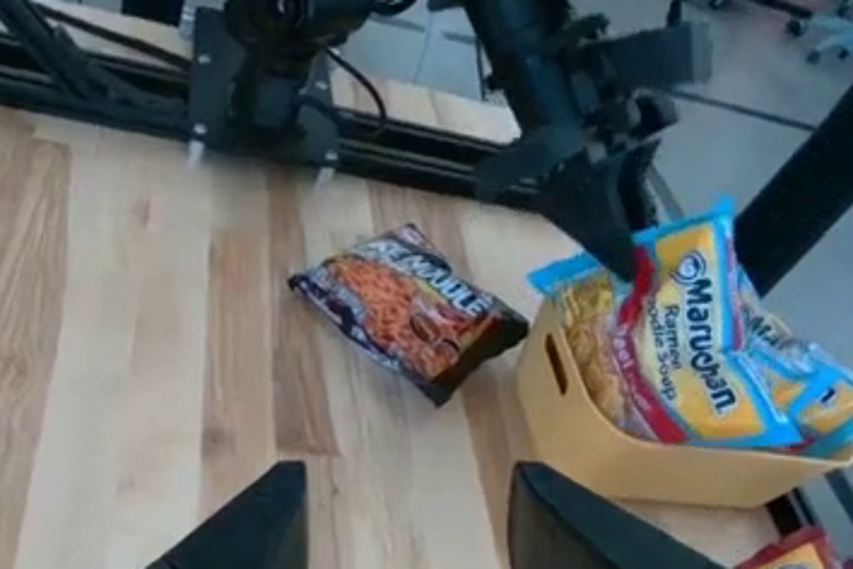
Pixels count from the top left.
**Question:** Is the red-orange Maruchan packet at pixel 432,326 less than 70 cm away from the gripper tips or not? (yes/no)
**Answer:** yes

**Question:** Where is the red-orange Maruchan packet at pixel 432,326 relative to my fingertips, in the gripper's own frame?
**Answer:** 5.1 cm right; 10.0 cm down; 38.8 cm forward

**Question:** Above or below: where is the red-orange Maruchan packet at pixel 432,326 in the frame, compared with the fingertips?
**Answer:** above

